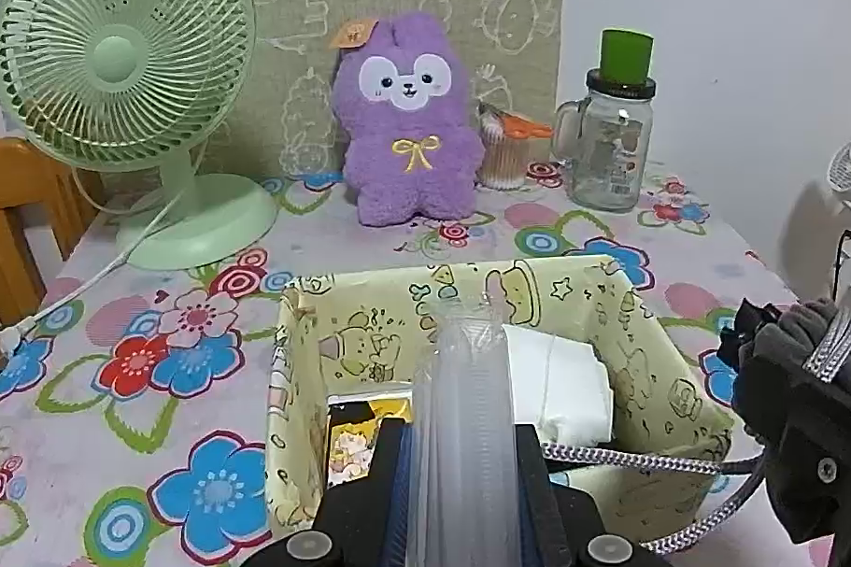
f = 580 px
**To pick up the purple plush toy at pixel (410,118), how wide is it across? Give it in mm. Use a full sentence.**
The purple plush toy at pixel (410,118) measures 128 millimetres across.

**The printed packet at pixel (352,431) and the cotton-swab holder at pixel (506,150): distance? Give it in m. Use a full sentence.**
The Euclidean distance from the printed packet at pixel (352,431) to the cotton-swab holder at pixel (506,150) measures 0.382 metres.

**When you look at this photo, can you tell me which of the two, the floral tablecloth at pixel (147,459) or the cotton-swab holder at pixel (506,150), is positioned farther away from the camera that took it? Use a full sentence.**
Measured from the camera, the farther of the floral tablecloth at pixel (147,459) and the cotton-swab holder at pixel (506,150) is the cotton-swab holder.

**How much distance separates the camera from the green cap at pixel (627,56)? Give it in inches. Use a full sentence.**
From the viewpoint of this photo, the green cap at pixel (627,56) is 19.8 inches away.

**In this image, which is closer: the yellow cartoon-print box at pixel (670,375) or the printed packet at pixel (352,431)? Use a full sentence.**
Between the yellow cartoon-print box at pixel (670,375) and the printed packet at pixel (352,431), the one that comes first in depth is the yellow cartoon-print box.

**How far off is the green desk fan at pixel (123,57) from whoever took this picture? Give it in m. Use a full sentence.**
From where the picture was taken, the green desk fan at pixel (123,57) is about 0.333 metres away.

